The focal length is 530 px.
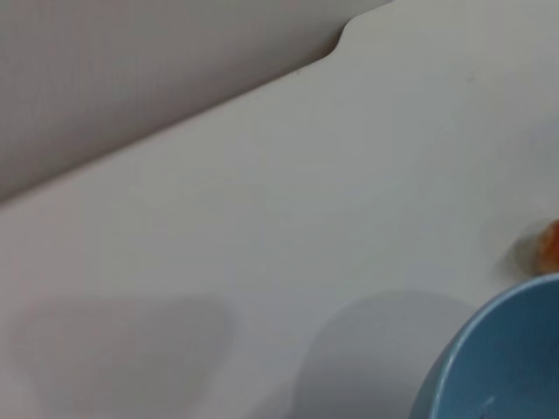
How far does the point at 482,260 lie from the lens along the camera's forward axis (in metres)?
0.324

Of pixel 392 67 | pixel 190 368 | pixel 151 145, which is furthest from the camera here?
pixel 392 67

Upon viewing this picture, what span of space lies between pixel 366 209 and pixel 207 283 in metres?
0.111

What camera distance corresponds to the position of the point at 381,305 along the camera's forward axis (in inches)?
11.61

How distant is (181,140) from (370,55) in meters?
0.172

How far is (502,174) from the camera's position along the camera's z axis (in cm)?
36.8

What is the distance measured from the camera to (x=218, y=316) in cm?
27.5

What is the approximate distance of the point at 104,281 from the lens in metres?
0.275

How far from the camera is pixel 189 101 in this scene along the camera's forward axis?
0.370 m

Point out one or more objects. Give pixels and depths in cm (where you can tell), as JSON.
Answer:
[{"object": "notch", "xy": [343, 37], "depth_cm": 42.0}, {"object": "bread", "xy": [550, 245], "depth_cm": 31.8}, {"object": "blue bowl", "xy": [497, 357]}]

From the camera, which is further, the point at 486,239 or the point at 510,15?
the point at 510,15

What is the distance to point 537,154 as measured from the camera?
386 millimetres

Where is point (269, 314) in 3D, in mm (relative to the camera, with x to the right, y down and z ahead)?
(-2, 54, 281)

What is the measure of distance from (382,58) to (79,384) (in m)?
0.313

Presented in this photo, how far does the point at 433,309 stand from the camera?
300mm

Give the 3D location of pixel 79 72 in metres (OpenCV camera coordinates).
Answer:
(-0.104, -0.075, 0.289)

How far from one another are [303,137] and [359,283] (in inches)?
4.29

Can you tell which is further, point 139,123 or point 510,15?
point 510,15
